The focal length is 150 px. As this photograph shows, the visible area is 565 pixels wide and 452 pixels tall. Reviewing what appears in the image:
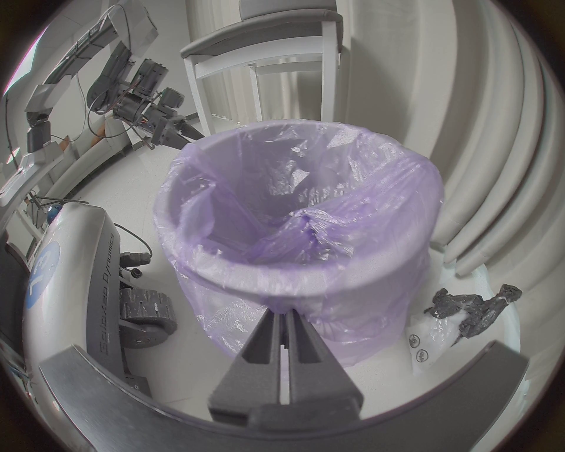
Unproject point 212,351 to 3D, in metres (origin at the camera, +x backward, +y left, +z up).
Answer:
(-0.195, 0.116, -0.209)

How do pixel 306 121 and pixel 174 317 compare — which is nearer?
pixel 306 121

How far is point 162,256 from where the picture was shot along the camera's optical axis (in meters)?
0.332

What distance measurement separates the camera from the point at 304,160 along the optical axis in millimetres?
197

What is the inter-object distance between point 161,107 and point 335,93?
0.328 m

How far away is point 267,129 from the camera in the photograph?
0.579ft

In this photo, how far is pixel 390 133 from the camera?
0.312m

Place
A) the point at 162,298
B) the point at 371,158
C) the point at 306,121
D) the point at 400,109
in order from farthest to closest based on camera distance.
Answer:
the point at 400,109
the point at 162,298
the point at 306,121
the point at 371,158

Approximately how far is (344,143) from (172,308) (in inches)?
14.60

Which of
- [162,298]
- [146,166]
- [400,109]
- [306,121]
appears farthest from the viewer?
[146,166]

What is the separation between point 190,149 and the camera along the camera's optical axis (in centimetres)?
13.4

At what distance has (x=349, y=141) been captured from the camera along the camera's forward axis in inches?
6.20

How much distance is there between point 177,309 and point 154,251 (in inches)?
8.06

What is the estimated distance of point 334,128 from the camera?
162 millimetres

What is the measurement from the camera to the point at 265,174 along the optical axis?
0.691ft

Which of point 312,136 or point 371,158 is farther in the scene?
point 312,136

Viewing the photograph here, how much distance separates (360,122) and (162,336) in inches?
24.61

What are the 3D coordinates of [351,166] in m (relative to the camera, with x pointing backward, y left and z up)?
(-0.169, -0.085, 0.073)

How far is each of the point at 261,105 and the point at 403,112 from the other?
58.9cm

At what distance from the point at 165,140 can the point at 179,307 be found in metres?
0.302

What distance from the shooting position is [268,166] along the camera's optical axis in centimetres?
20.4

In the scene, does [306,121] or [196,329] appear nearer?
[306,121]

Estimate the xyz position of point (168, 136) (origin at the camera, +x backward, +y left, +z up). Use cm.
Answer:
(-18.8, 18.1, 14.4)
